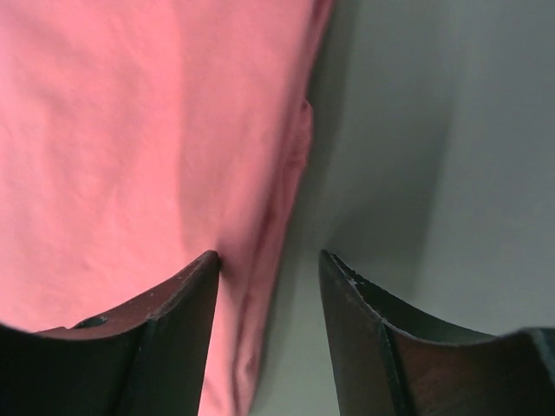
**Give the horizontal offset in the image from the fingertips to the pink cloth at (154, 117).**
Left: 50 millimeters

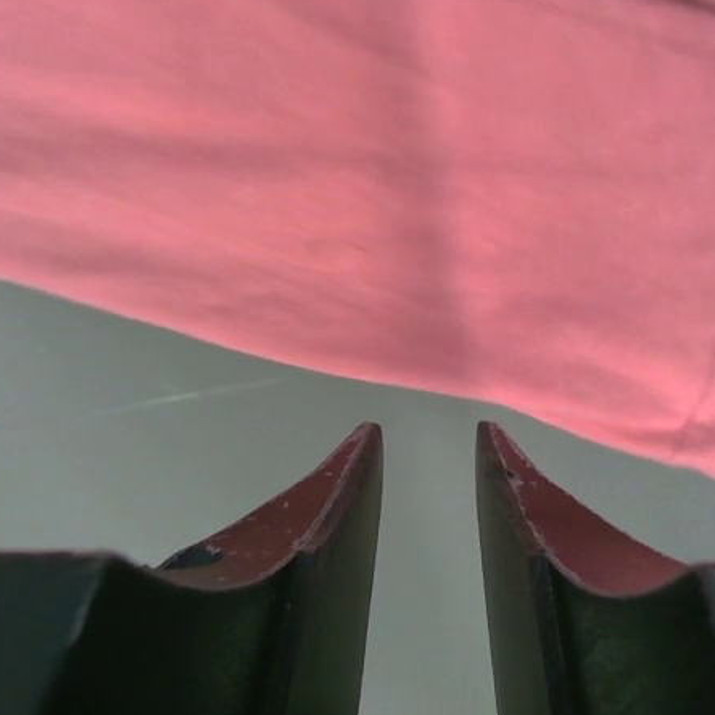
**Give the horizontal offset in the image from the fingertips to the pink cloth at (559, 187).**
Right: 37 millimeters

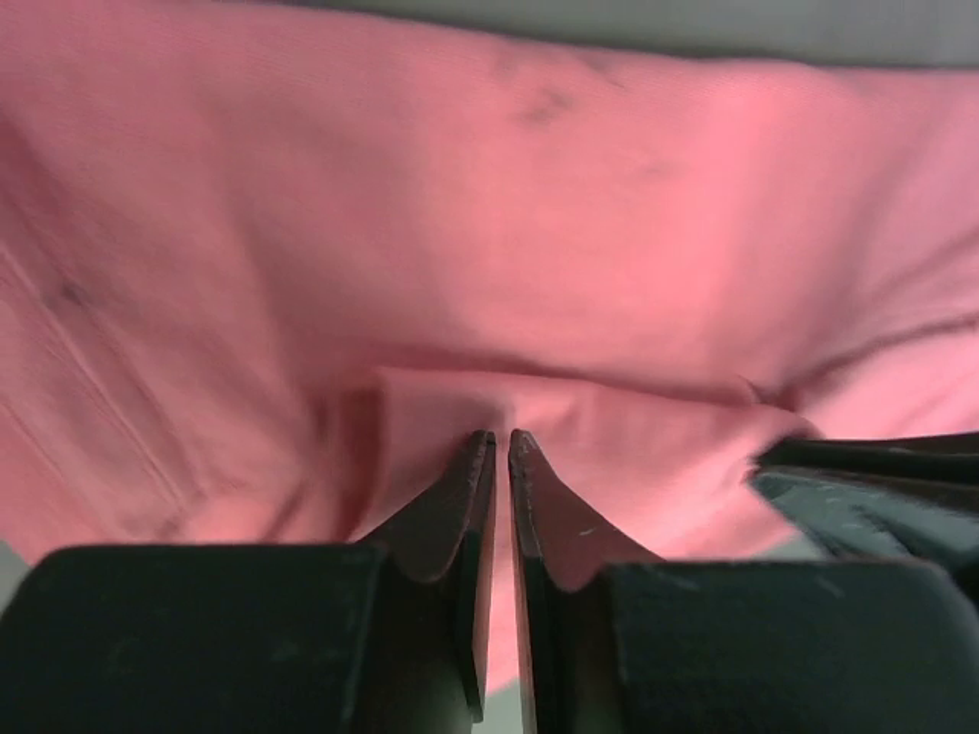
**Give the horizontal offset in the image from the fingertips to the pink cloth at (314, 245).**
Left: 37 millimeters

